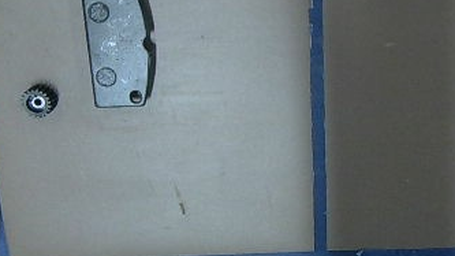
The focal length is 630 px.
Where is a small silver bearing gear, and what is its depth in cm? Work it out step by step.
Pixel: (41, 99)
Edge pixels: (26, 109), (54, 90)
Apparent span = sqrt((54 - 26)^2 + (109 - 90)^2) = 34 px
Actual span: about 2.3 cm
Depth = focal length * actual span / apparent span = 630 * 2.3 / 34 = 42.6 cm
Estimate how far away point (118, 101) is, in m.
0.438
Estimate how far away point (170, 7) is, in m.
0.431
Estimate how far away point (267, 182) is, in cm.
46.9
